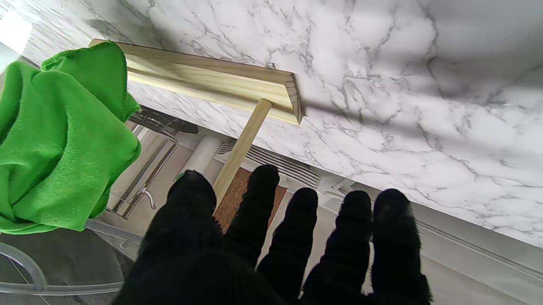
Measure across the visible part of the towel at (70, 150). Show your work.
Real size ≈ 18.9 cm
Edges: (70, 50), (70, 229)
Size in the image = 229 - 50 = 179 px
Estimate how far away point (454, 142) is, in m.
0.206
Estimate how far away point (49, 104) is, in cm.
21.1
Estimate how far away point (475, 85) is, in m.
0.144
